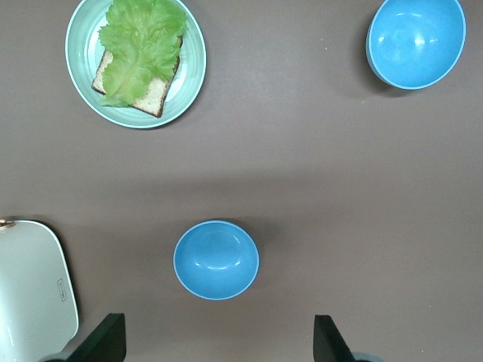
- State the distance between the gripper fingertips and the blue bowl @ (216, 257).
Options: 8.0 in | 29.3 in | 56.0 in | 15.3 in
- 15.3 in
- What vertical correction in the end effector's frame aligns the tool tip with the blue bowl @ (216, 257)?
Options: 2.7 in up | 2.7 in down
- 2.7 in down
